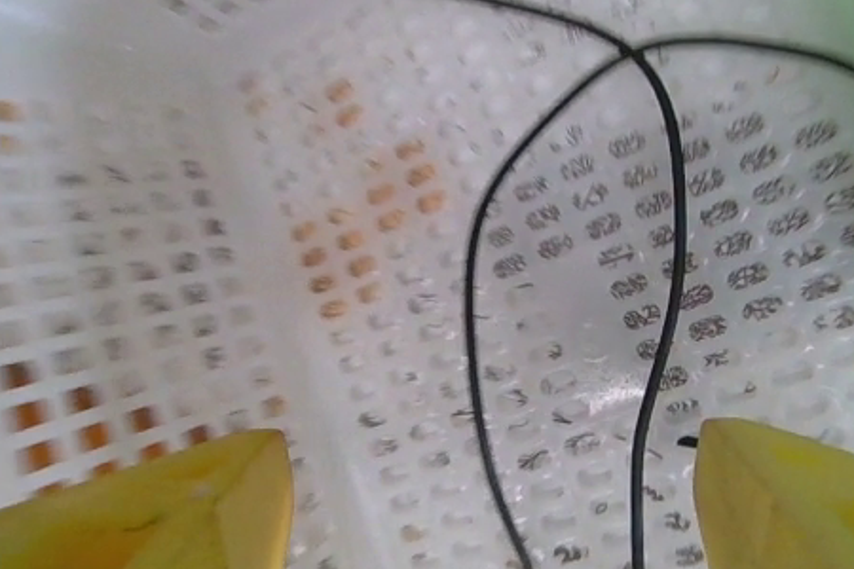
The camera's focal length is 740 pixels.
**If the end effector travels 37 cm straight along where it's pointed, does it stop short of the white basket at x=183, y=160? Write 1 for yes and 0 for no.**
0

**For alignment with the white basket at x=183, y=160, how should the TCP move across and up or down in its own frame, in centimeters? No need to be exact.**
left 10 cm / down 3 cm

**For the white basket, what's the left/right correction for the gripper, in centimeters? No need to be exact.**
left 10 cm

